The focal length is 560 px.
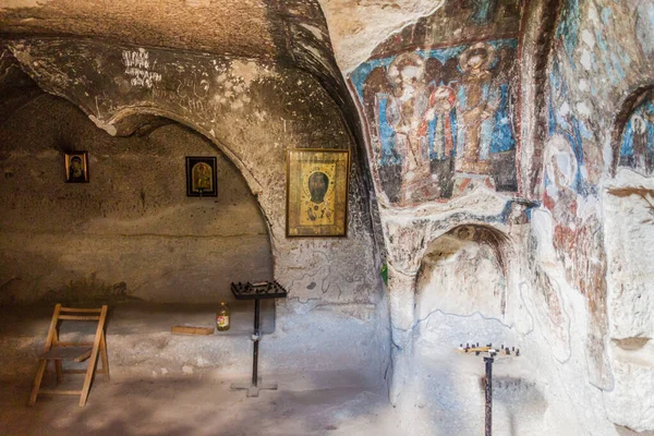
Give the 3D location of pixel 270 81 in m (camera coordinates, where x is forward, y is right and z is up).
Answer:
(4.83, -0.48, 1.17)

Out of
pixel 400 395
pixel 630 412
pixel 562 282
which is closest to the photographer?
pixel 630 412

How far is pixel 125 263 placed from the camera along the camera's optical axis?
6043mm

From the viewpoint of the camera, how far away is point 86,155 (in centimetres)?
588

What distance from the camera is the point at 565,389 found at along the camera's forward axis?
3.64 meters

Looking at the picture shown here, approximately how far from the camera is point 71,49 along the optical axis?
4.50m

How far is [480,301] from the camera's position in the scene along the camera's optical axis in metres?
4.50

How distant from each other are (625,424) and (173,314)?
4.01m

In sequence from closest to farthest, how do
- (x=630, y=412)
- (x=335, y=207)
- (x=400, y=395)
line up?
(x=630, y=412) < (x=400, y=395) < (x=335, y=207)

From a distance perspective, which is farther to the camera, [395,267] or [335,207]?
[335,207]

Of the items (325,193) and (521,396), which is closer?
(521,396)

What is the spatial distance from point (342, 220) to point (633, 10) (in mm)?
3102

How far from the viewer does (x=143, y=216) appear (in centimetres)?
602

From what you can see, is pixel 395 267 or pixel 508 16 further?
pixel 395 267

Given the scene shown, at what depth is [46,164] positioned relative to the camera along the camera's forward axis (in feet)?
19.2

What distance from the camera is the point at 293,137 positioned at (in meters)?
4.95

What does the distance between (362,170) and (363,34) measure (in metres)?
1.61

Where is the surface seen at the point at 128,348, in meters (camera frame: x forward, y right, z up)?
(4.98, -1.76, -1.15)

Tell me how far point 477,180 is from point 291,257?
1.90 m

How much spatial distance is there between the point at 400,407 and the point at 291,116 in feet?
8.45

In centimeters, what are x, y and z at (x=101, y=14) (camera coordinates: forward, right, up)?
(386, -154, 139)

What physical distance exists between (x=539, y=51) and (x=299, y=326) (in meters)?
3.04

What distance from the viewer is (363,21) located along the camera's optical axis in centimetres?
349
